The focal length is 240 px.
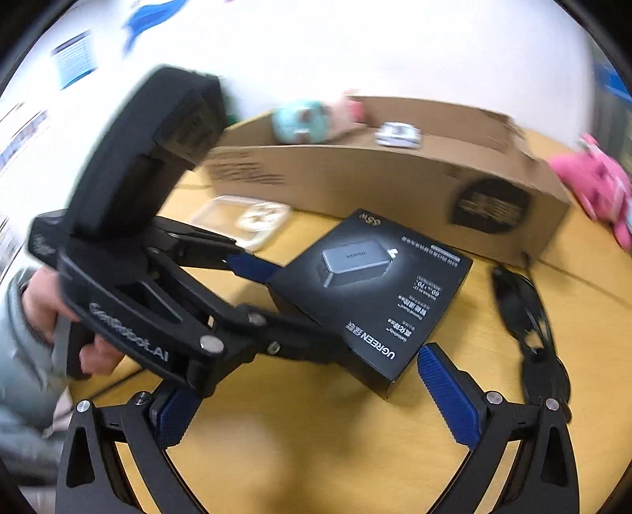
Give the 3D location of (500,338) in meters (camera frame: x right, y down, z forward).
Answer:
(0.138, 0.048, 0.140)

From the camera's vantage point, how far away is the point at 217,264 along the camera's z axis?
0.16 m

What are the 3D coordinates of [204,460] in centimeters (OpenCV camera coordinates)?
(-7.9, 13.0, 11.9)

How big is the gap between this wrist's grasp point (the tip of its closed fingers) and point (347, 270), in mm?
43

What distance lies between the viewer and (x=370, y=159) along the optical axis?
176 millimetres

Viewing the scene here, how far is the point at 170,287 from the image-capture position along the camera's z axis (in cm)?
9.0

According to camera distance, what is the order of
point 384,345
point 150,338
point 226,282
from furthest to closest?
point 226,282, point 384,345, point 150,338

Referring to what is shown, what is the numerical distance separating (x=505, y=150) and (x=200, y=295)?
52.9 centimetres

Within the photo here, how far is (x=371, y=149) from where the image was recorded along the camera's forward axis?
16.8 centimetres

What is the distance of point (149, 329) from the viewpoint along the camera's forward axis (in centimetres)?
6.1

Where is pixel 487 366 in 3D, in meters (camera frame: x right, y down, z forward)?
(0.120, 0.065, 0.131)

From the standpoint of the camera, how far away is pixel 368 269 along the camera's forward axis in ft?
0.46

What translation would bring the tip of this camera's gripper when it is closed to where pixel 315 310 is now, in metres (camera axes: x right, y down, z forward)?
(-0.002, -0.016, 0.006)

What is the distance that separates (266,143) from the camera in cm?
39.4

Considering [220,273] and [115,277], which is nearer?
[115,277]

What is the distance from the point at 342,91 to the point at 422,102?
0.16m

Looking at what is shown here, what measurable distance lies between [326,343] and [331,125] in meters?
0.39

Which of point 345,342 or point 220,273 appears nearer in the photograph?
point 345,342

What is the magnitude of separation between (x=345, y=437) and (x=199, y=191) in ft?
1.41

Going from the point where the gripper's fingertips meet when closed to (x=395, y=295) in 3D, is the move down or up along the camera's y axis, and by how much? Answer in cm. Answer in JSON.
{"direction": "up", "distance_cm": 2.4}

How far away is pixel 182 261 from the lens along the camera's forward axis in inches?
5.32

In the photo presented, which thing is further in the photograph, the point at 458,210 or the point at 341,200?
the point at 341,200

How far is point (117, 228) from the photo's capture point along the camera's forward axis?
0.08 meters

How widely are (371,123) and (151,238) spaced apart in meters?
0.50

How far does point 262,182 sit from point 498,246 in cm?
25.5

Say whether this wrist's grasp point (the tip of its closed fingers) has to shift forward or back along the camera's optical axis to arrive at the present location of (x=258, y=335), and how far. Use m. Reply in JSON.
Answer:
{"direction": "back", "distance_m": 0.037}

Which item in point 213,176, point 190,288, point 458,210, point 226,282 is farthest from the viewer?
point 213,176
